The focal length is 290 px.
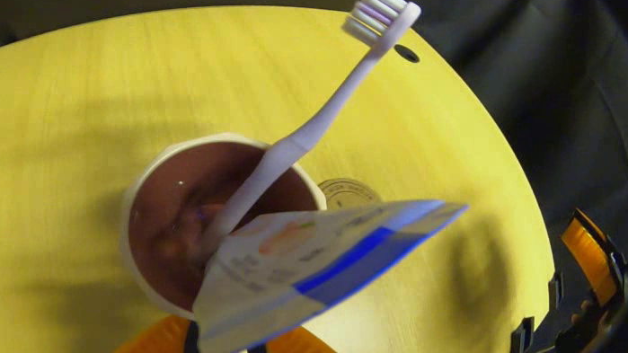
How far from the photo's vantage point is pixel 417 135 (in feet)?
1.134

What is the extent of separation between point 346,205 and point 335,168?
4.1 centimetres

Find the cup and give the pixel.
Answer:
[167,227]

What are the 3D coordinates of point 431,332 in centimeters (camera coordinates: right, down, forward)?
(13.9, 17.8, 24.4)

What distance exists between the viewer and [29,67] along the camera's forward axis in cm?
17.4

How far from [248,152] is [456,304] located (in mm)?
307

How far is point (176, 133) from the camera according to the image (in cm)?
22.2

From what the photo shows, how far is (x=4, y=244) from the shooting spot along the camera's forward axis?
11.7 centimetres

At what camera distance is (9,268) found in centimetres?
11.4

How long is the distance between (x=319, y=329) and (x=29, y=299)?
23.3 centimetres

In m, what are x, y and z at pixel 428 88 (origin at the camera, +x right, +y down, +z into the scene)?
(0.191, -0.153, 0.416)

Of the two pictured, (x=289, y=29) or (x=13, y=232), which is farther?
(x=289, y=29)

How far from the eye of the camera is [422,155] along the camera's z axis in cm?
33.2

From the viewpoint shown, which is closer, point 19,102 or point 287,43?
point 19,102

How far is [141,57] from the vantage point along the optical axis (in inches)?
9.40

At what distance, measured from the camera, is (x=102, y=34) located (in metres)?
0.230

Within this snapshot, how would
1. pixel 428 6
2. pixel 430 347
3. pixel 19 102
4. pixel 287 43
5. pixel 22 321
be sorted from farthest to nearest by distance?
pixel 428 6, pixel 287 43, pixel 430 347, pixel 19 102, pixel 22 321

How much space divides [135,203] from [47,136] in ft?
0.625
